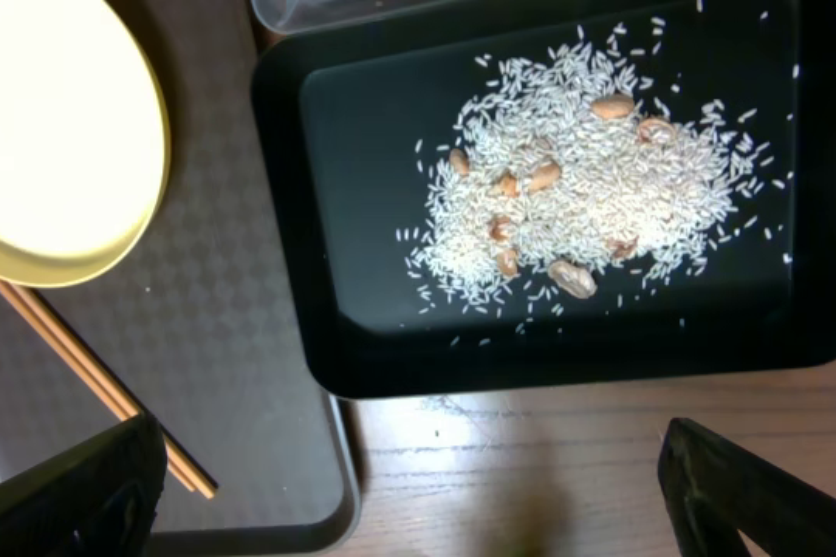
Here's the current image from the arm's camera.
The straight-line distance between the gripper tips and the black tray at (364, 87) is 0.221 m.
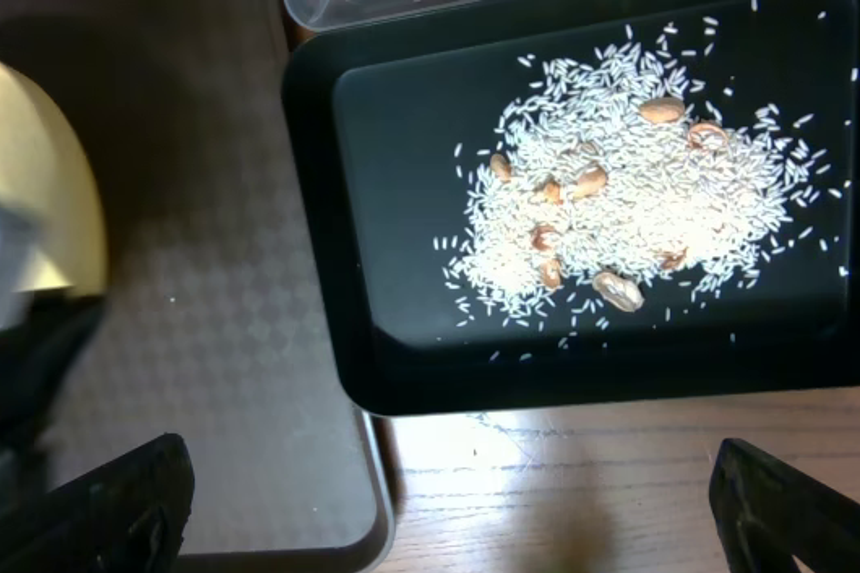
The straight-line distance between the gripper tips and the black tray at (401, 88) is 0.222 m.
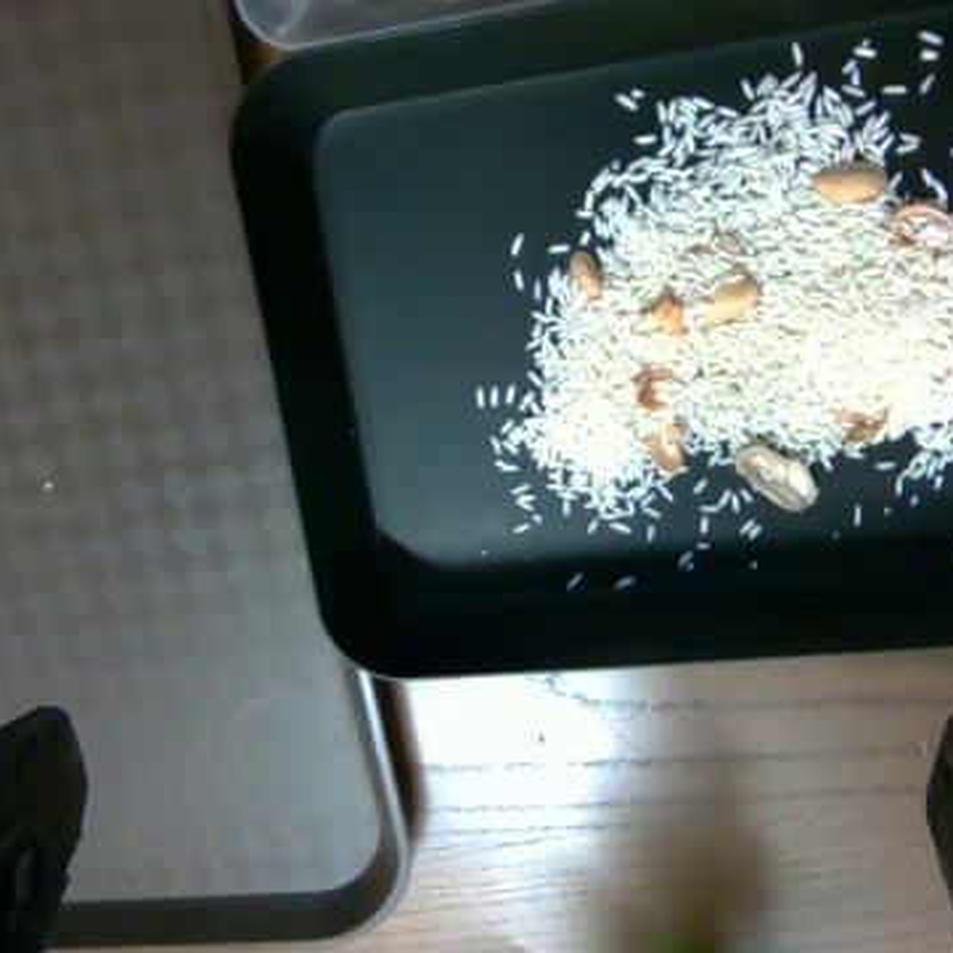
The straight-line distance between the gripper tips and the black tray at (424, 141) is 0.222 m.
